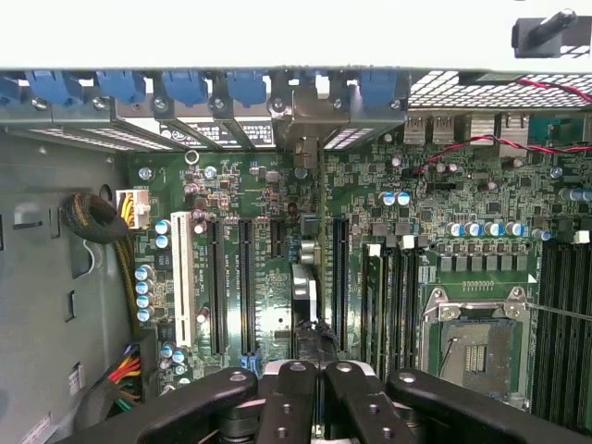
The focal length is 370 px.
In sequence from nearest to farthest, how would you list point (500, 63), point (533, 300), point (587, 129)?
point (500, 63), point (587, 129), point (533, 300)

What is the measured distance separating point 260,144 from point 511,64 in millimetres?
147

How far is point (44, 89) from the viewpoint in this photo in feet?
0.37

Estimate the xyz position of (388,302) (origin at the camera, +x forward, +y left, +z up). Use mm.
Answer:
(244, -63, -51)

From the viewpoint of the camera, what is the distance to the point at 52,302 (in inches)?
6.60

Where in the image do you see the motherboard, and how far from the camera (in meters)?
(259,277), 0.242 meters

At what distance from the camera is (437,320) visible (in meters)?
0.25

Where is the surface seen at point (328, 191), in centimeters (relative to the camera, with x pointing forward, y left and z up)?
(23.8, -2.2, 2.3)

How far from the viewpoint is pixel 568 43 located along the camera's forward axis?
8.7 centimetres

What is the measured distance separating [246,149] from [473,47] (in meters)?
0.16

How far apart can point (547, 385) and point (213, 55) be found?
0.991 ft

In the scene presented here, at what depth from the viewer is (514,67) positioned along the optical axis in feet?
0.28

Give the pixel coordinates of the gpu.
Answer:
(305, 300)

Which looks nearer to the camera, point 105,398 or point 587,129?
point 105,398

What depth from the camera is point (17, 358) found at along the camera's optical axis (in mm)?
145

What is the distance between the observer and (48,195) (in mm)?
165

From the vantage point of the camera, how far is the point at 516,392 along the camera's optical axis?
25.4 cm

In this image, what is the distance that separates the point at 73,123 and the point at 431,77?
13.5cm

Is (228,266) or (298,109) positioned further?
(228,266)
